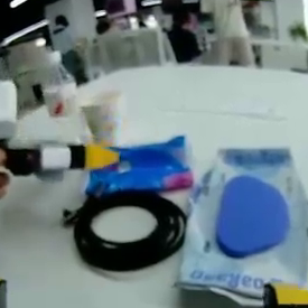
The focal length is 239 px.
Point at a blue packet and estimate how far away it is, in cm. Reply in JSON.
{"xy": [141, 166], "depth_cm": 30.3}
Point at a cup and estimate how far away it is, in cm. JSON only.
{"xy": [102, 118], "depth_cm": 36.1}
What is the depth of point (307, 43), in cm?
207.9
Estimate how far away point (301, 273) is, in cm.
14.3
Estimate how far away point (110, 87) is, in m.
0.79
